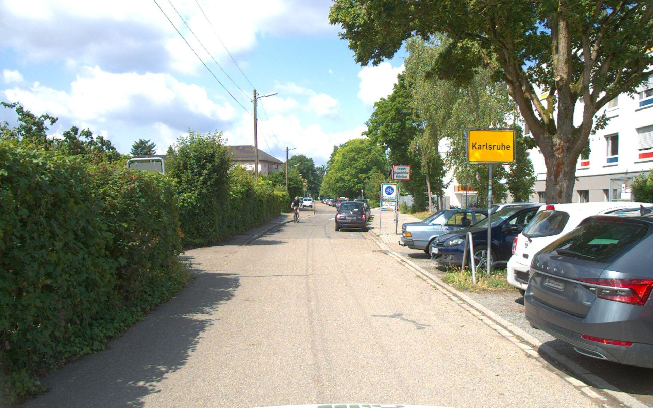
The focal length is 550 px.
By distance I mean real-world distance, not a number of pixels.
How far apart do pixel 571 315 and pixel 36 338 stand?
452cm

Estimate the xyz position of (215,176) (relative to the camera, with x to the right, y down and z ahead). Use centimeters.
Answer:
(-378, -75, 1786)

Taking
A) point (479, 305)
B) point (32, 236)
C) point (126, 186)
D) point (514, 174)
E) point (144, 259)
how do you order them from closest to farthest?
point (32, 236), point (126, 186), point (144, 259), point (479, 305), point (514, 174)

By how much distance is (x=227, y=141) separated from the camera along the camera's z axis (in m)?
18.2

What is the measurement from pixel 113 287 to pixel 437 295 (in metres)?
5.24

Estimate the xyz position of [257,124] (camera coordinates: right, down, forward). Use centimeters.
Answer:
(-433, -426, 3204)

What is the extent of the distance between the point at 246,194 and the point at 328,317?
1787 cm

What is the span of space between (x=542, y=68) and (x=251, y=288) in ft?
30.5

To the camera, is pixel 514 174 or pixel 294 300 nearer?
pixel 294 300

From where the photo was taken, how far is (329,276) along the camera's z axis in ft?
37.5

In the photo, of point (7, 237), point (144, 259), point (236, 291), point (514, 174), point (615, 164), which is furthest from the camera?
point (615, 164)

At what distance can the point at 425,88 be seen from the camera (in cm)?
2599

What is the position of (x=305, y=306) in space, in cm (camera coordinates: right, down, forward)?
(-38, 148, 804)

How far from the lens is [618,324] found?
167 inches

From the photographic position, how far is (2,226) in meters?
4.25

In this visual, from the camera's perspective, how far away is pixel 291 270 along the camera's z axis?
12310 millimetres

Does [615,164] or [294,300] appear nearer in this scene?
[294,300]

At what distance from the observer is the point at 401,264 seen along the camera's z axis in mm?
14136

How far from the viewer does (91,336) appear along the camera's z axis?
563 centimetres

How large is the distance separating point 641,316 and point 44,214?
4.91 m

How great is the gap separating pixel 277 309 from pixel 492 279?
4.35 meters

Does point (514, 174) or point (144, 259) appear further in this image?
point (514, 174)

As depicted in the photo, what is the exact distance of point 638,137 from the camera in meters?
31.1
